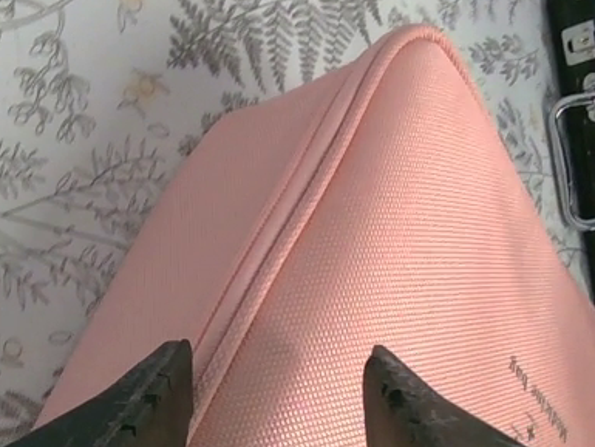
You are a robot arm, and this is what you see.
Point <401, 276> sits 7.3 inches from the camera.
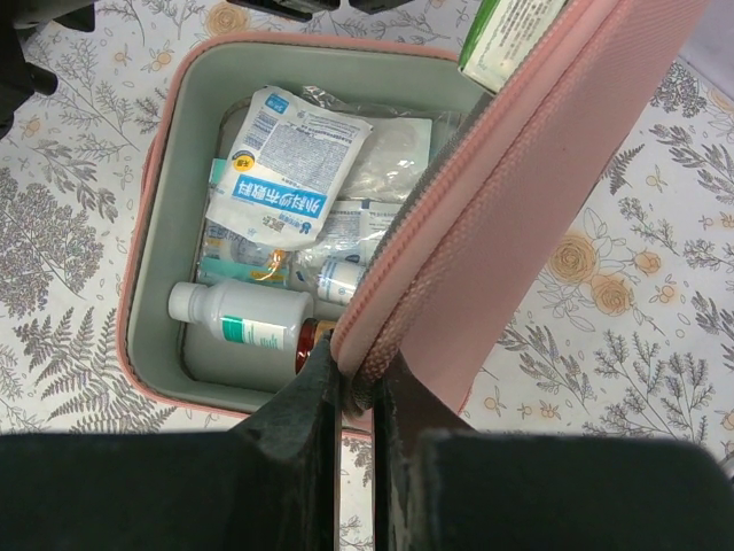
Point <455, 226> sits 3.8 inches from the camera.
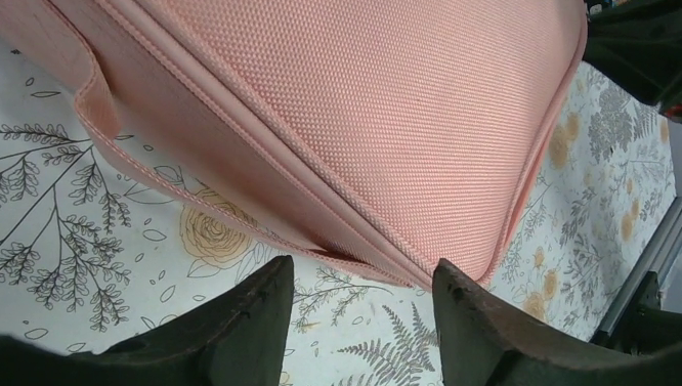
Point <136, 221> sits 7.8 inches from the camera.
